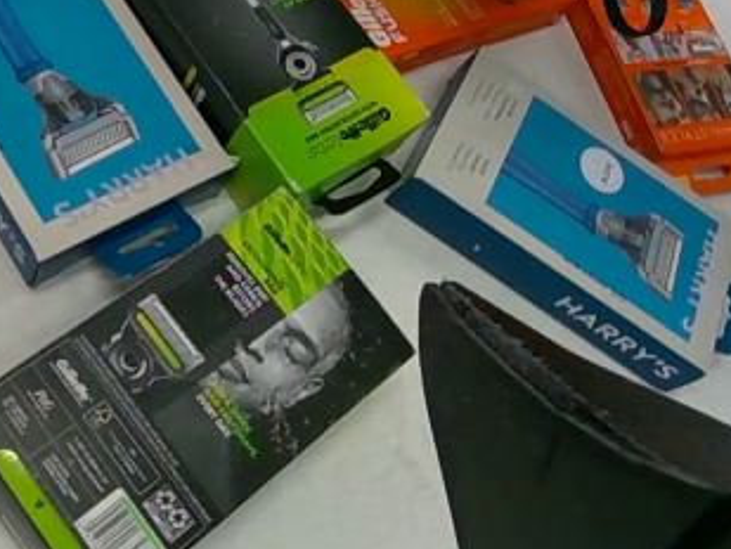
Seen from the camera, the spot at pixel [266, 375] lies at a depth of 15.6 inches.
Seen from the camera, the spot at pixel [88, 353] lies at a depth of 14.4 inches.
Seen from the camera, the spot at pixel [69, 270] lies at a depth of 16.9 inches.
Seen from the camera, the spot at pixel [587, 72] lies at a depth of 25.1 inches.
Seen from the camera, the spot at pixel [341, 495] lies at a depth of 17.8 inches.
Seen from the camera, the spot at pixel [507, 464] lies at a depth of 4.5 inches.
